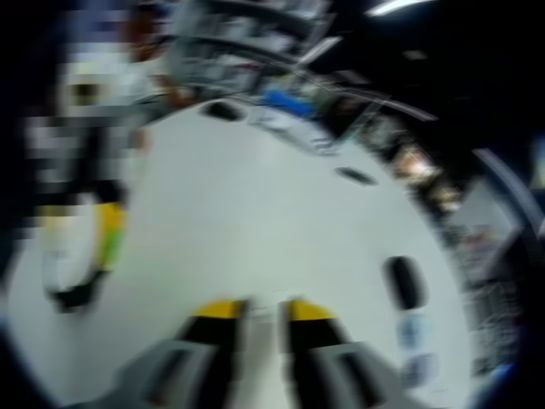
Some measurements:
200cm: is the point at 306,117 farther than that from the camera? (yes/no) no
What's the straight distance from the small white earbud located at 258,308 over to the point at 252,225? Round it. around 9cm
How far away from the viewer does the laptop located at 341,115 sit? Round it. around 51cm
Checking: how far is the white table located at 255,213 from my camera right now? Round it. around 20cm
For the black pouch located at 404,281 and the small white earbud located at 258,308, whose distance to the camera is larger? the black pouch
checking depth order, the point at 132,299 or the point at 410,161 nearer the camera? the point at 132,299
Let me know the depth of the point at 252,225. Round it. around 19cm
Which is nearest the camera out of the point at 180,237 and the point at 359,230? the point at 180,237
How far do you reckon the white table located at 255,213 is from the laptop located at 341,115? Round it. around 53cm
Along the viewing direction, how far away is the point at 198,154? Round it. around 24cm
